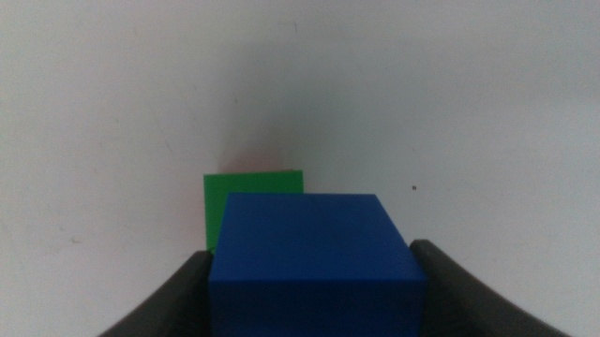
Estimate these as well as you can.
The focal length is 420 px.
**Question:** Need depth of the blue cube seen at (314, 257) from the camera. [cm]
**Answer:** 11.9cm

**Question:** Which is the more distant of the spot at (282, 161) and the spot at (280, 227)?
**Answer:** The spot at (282, 161)

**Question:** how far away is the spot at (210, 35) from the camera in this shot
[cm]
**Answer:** 30.4cm

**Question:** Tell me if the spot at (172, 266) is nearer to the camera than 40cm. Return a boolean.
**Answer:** True

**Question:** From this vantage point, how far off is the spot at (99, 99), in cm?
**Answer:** 29.5cm

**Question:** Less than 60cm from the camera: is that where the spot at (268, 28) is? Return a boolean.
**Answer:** True

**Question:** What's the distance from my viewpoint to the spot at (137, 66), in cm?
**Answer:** 29.8cm

